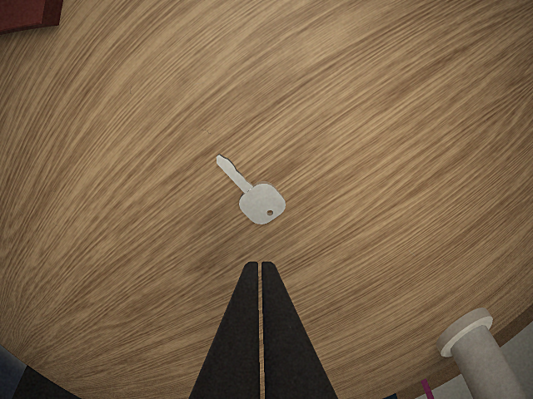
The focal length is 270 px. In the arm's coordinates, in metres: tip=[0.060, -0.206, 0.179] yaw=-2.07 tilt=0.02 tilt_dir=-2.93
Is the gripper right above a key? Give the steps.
Key: pixel (254, 194)
Where the gripper would land: (257, 174)
Error right in the image ≈ -0.001 m
Error up in the image ≈ -0.012 m
Image right, in the arm's axes = (cos(yaw), sin(yaw)) = (cos(-2.07), sin(-2.07)) = (-0.479, -0.878)
Image up, in the arm's axes = (-sin(yaw), cos(yaw)) = (0.878, -0.479)
Move = error right * image right + error up * image up = -0.001 * (-0.479, -0.878) + (-0.012) * (0.878, -0.479) = (-0.010, 0.007) m
Target = tip + move = (0.060, -0.206) + (-0.010, 0.007) = (0.050, -0.199) m
Length of the move = sqrt((-0.010)^2 + 0.007^2) = 0.012 m
Lined up (within 0.02 m)? 0.012 < 0.02, so yes
